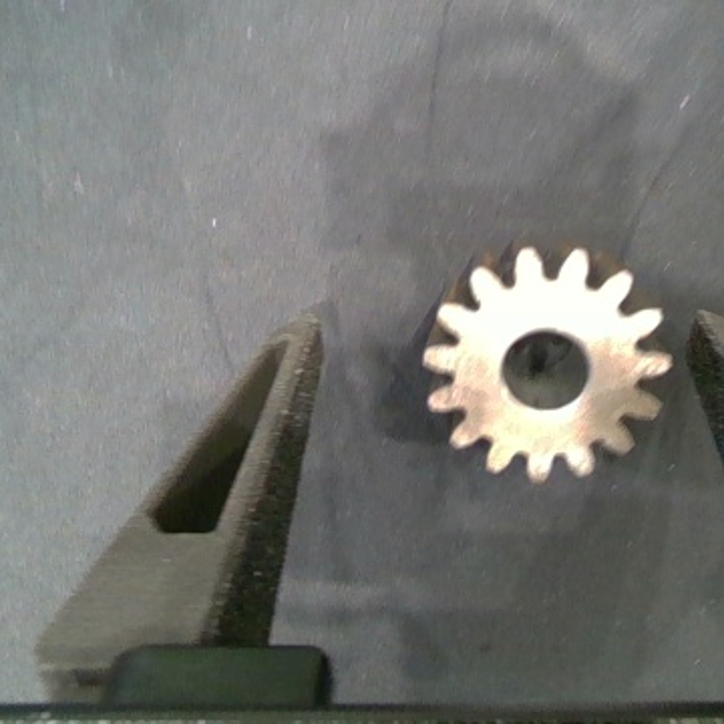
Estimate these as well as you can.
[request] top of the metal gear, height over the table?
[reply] 2.1 cm
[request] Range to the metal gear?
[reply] 11.5 cm
